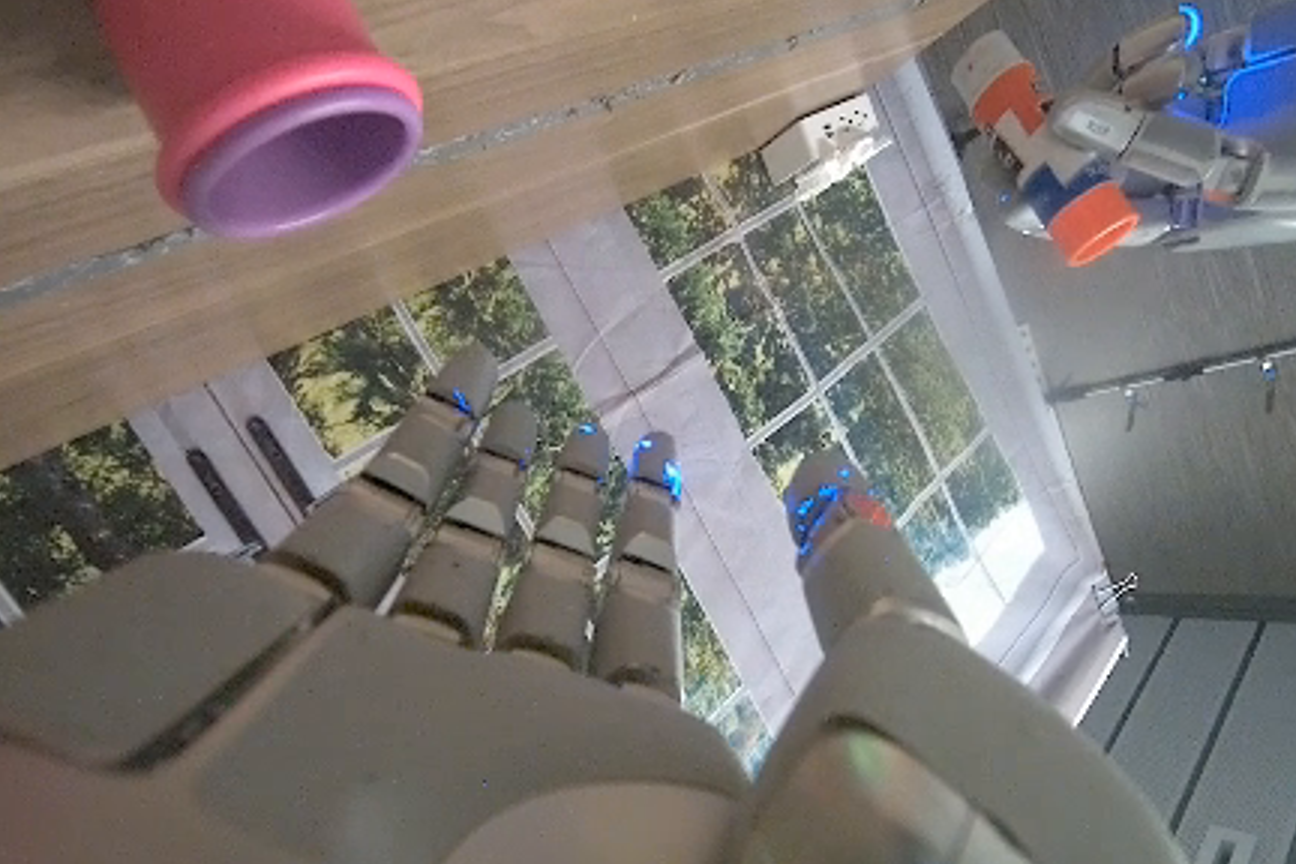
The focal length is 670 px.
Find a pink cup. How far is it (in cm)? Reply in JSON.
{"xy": [244, 97], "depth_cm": 14.7}
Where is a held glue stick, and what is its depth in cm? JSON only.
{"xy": [1090, 214], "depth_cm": 27.1}
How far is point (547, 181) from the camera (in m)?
0.49
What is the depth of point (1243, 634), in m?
1.66
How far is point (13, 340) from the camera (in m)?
0.29
